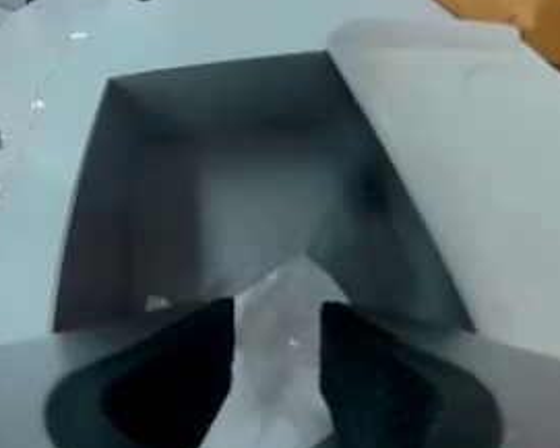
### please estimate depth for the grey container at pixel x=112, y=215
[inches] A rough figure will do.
around 6 in

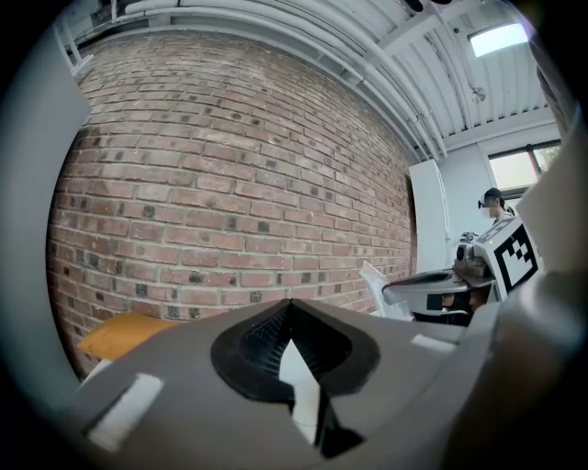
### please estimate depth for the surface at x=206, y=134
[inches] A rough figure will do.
around 15 in

